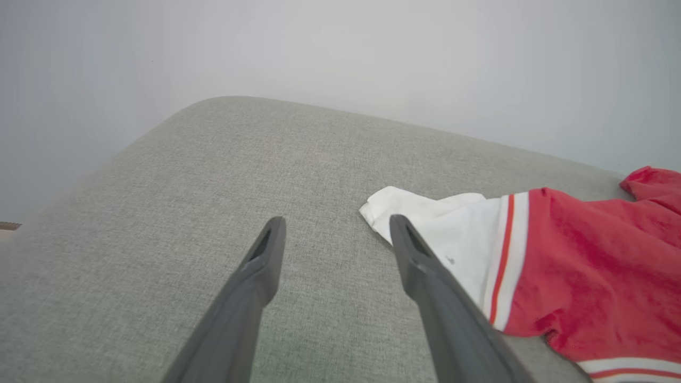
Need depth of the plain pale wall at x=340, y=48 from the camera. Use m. 0.463
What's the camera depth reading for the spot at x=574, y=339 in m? 0.154
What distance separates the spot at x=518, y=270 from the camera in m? 0.164
